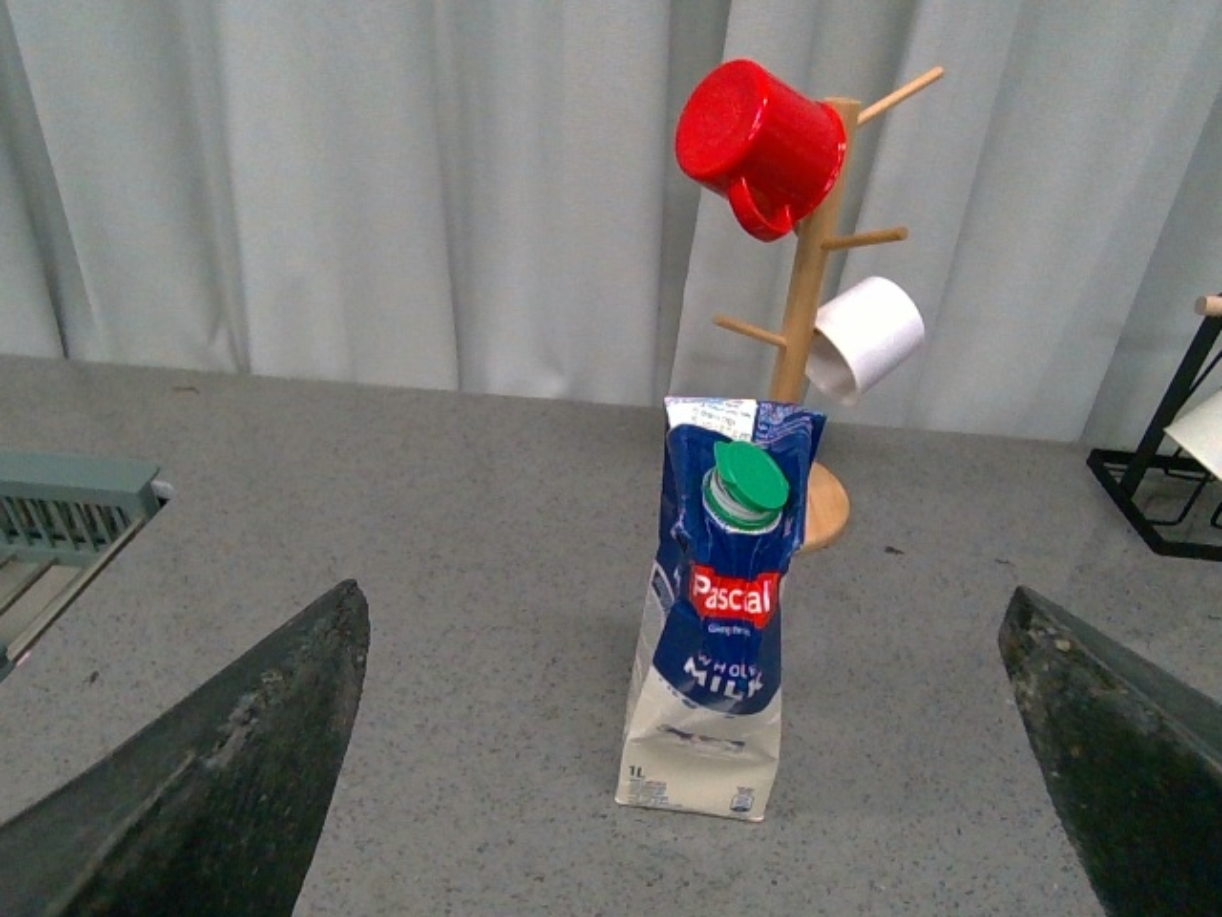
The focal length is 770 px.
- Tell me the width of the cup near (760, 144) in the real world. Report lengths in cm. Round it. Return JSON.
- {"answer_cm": 9}
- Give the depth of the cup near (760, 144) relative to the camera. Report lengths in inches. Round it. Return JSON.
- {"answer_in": 15}
